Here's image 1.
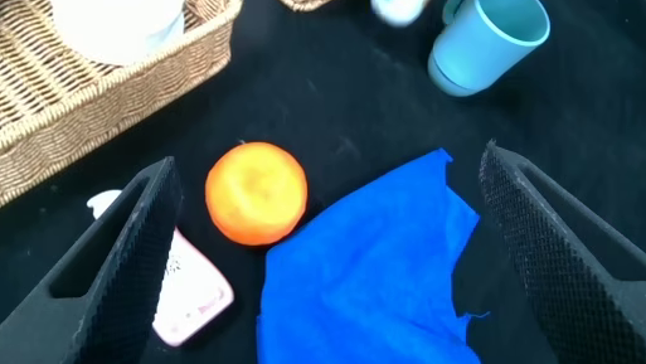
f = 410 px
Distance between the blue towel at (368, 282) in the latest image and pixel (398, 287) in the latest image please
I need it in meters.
0.023 m.
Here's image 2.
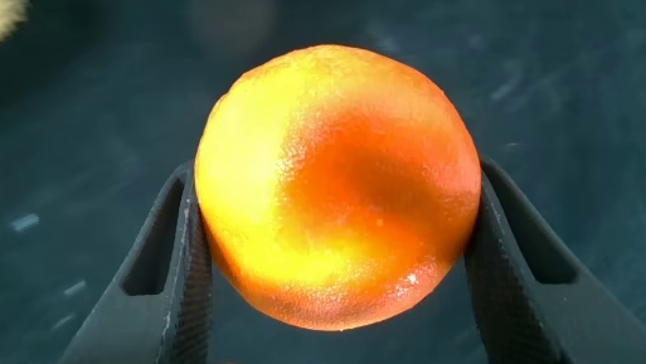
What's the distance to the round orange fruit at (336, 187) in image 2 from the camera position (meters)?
0.084 m.
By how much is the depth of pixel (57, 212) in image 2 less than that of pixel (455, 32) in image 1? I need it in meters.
0.221 m.
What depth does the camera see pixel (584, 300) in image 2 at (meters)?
0.077 m.
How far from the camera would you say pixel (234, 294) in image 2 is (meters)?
0.204 m.
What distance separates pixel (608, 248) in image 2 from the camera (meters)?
0.290 m.
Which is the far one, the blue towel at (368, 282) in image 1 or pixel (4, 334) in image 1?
The blue towel at (368, 282) in image 1.
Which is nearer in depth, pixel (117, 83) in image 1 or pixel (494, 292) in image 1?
Pixel (117, 83) in image 1.
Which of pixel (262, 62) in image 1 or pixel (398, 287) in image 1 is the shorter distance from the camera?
Pixel (398, 287) in image 1.
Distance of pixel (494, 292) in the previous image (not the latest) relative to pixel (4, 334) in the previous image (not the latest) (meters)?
0.363 m.
